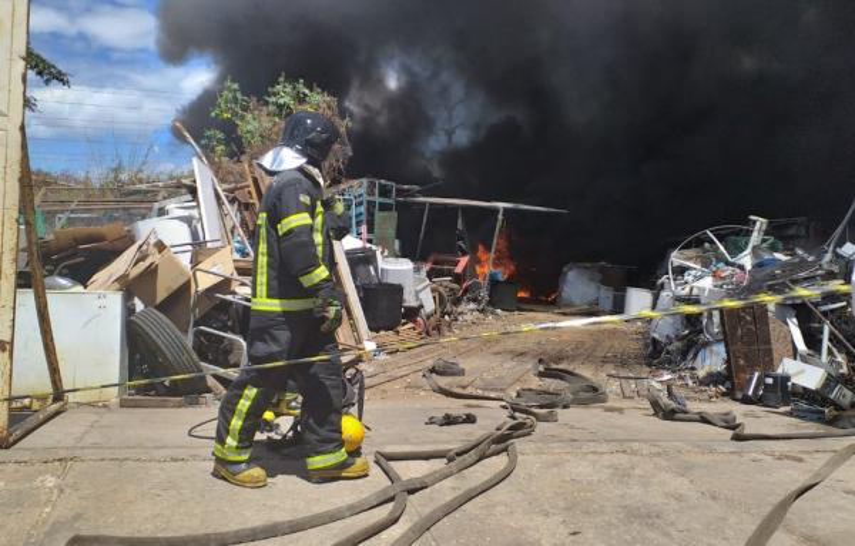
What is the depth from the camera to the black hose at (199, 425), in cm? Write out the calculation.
Edges: (187, 435), (214, 435)
Actual size across the view ≈ 16.6 cm
Apparent size = 214 - 187 = 27 px
Focal length ≈ 670 px
Depth = focal length · actual size / apparent size = 670 · 16.6 / 27 = 411.9 cm
